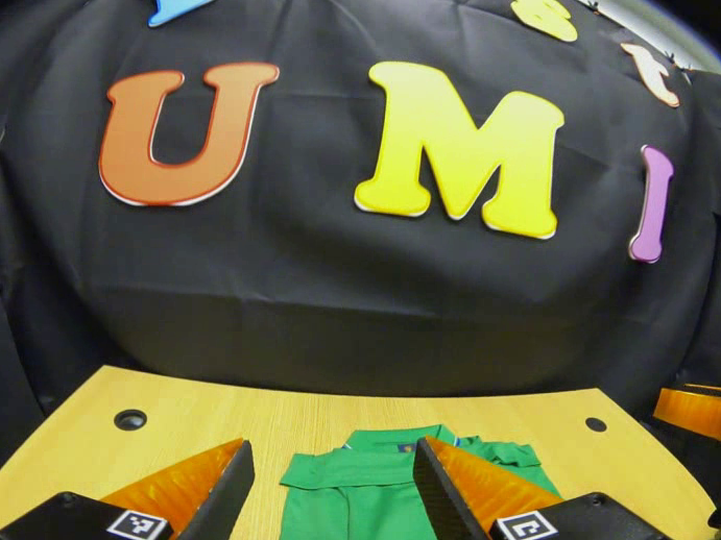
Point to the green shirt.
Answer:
(357, 526)

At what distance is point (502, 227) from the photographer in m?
0.49

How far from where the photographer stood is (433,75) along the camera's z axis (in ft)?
1.53

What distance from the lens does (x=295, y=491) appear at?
0.930 ft

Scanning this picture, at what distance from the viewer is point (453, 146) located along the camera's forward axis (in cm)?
47.8

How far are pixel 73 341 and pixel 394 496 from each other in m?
0.63

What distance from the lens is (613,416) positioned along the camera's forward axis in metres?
0.44

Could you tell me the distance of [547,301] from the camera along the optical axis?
513mm

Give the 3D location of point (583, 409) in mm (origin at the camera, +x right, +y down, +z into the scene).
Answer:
(428, 274, 472)

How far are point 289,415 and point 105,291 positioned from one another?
1.264ft

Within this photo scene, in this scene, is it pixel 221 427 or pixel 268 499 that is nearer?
pixel 268 499

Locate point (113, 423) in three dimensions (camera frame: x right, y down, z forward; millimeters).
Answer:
(-333, 222, 310)

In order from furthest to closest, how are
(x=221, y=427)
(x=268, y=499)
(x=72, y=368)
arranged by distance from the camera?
(x=72, y=368)
(x=221, y=427)
(x=268, y=499)

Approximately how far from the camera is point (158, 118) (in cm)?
41.9

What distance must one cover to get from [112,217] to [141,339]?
24.1 cm

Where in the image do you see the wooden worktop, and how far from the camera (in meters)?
(175, 426), 0.348 meters

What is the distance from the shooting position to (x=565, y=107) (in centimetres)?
48.8

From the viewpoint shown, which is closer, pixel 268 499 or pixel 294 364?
pixel 268 499

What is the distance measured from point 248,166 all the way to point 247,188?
3.9cm
